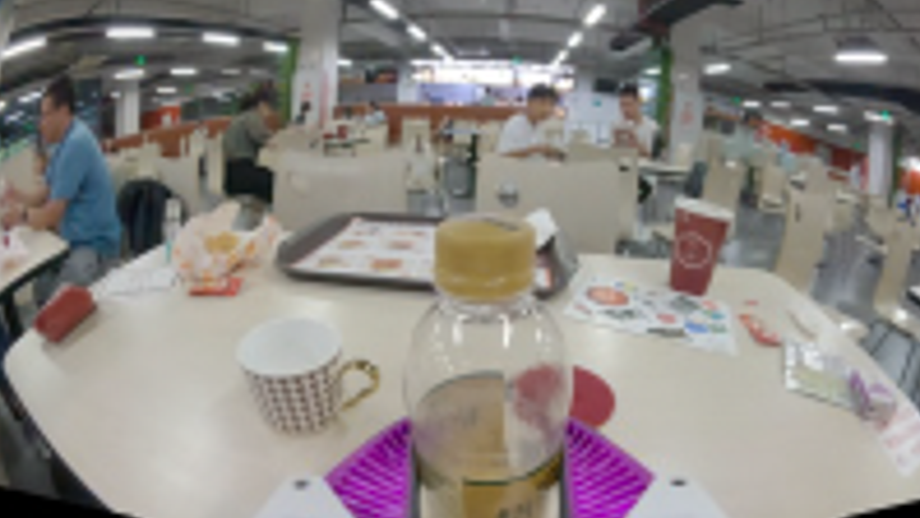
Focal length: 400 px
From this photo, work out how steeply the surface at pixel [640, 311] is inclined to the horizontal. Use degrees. Around 3°
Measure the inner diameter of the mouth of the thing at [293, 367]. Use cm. Around 7.5 cm
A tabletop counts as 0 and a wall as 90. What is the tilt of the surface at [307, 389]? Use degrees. Around 86°
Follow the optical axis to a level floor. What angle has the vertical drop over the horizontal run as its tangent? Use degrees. Around 21°
